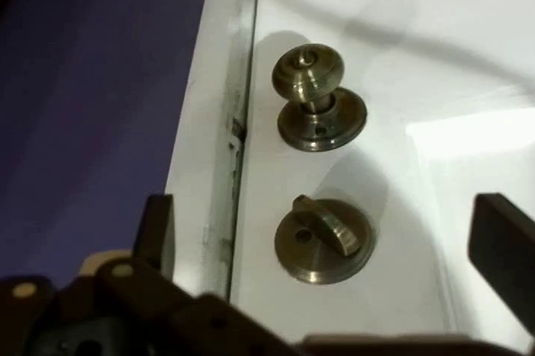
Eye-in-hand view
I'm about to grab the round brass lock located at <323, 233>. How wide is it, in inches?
2.4 inches.
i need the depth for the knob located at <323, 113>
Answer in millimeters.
408 millimeters.
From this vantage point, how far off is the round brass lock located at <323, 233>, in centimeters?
33.8 centimeters.
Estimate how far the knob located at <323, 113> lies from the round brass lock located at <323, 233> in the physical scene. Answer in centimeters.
10.5 centimeters.
